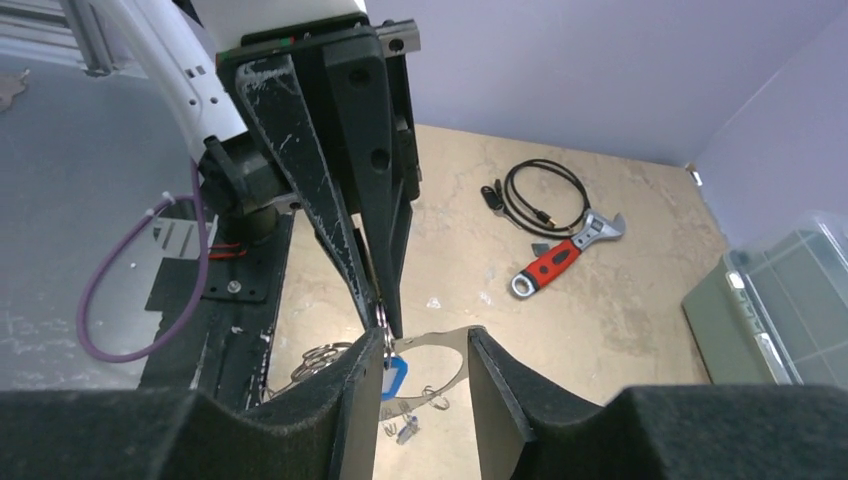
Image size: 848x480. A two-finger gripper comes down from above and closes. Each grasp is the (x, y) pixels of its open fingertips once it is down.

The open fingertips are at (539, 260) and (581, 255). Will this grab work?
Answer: No

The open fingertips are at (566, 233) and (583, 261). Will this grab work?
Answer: Yes

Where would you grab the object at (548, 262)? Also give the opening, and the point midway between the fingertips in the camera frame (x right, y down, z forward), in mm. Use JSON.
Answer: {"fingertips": [[558, 239], [581, 263]], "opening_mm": 49, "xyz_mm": [202, 8, 636]}

